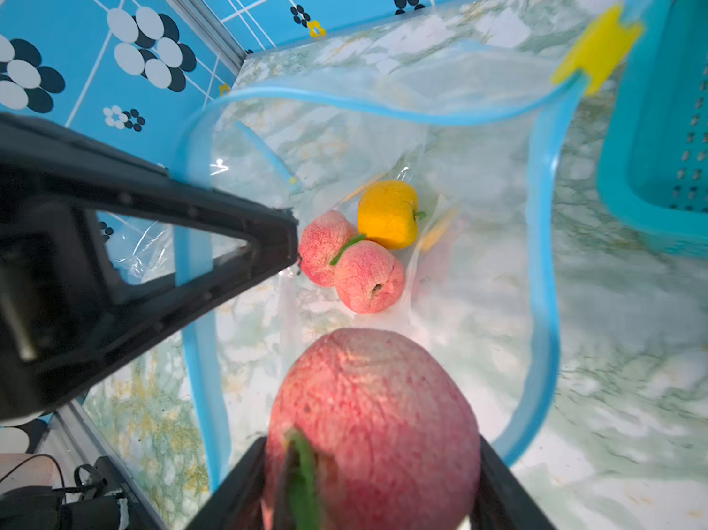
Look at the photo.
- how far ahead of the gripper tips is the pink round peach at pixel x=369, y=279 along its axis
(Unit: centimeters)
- 18.5 centimeters from the fingertips.
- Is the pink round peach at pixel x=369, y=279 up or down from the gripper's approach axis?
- You'd move down.
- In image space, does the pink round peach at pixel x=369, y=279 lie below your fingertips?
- No.
